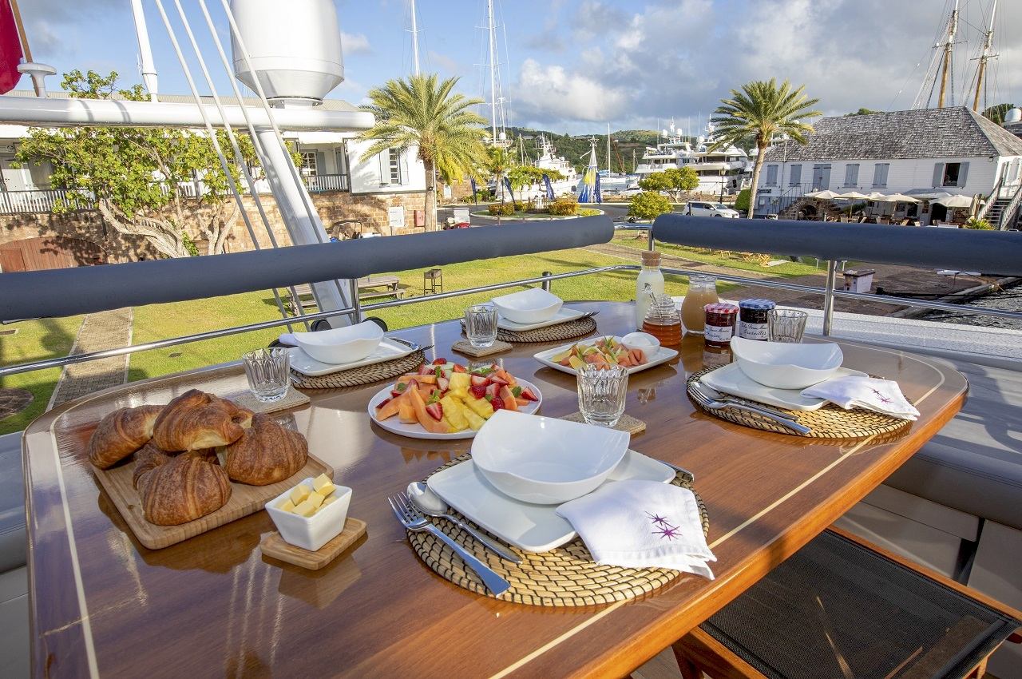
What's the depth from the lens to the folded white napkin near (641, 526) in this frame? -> 83.4 centimeters.
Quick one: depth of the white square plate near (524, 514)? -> 88.0 centimeters.
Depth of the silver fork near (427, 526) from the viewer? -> 86.7 centimeters.
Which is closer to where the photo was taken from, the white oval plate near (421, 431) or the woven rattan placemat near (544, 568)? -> The woven rattan placemat.
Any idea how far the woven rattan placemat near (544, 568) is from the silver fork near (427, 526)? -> 15.7 centimeters.
